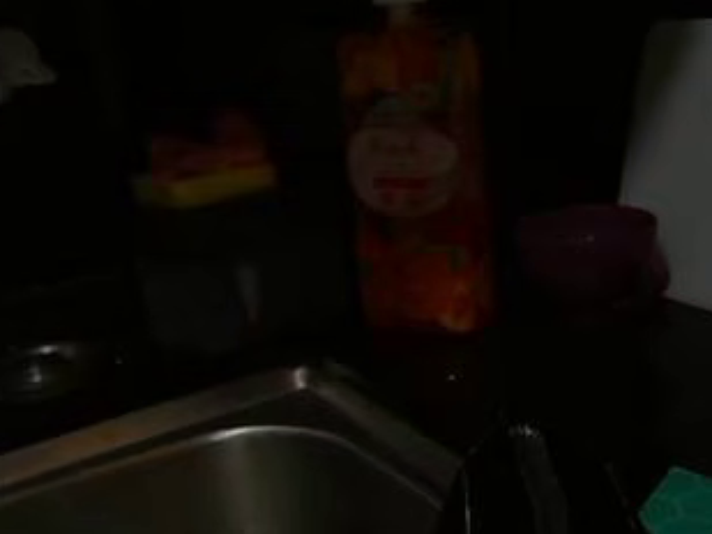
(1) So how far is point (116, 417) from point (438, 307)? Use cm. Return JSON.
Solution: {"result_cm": 21.8}
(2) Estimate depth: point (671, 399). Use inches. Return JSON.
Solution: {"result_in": 19.8}
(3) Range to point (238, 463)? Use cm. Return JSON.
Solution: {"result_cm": 60.0}
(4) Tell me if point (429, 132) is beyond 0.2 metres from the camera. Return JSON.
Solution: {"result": true}
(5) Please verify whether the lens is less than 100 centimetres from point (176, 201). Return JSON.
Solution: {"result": true}
